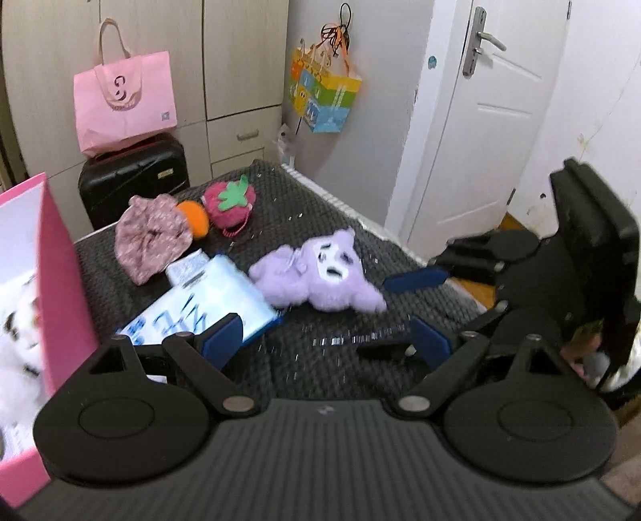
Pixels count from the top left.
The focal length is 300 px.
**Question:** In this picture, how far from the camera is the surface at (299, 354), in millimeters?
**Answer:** 232 mm, roughly.

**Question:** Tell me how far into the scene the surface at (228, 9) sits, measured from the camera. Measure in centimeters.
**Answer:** It's about 75.0 cm away.

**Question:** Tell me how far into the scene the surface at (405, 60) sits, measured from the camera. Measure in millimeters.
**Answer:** 644 mm or so.

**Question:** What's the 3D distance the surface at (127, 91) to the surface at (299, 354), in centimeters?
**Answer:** They're about 87.1 cm apart.

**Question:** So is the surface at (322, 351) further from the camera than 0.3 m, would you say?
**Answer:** No

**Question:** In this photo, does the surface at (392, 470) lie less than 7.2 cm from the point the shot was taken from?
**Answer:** Yes

